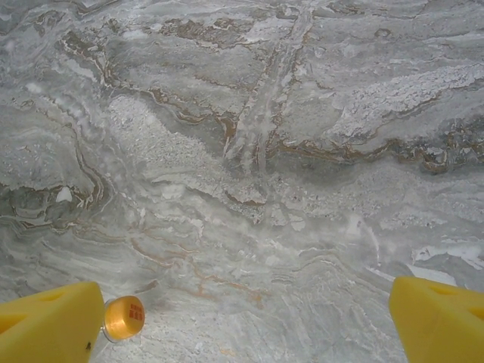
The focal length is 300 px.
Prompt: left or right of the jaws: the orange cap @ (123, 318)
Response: Pretty sure it's left.

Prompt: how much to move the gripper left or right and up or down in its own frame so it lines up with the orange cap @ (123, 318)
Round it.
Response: The gripper should go 0.09 metres left and 0.11 metres down.

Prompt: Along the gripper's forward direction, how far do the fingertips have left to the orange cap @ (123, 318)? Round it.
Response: That'd be 0.08 metres.

